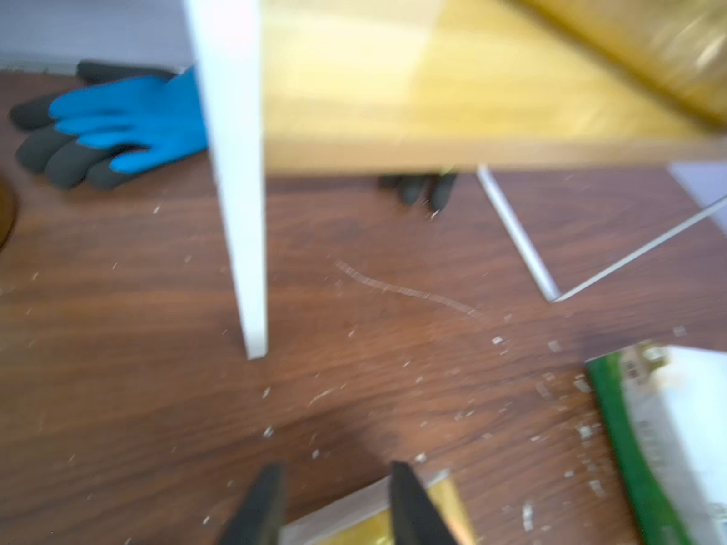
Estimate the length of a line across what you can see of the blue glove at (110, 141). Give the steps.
Real size ~ 8.6 cm
Edges: (98, 85), (120, 183)
Apparent size = sqrt((120 - 98)**2 + (183 - 85)**2) = 100 px
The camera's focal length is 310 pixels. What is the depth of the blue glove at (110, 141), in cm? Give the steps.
Distance = focal length * real size / apparent size = 310 * 8.6 / 100 = 26.7 cm
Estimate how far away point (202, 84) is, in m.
0.064
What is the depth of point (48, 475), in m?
0.166
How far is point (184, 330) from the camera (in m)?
0.213
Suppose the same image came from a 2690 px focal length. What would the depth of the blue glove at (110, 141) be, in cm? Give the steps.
Distance = focal length * real size / apparent size = 2690 * 8.6 / 100 = 231.3 cm
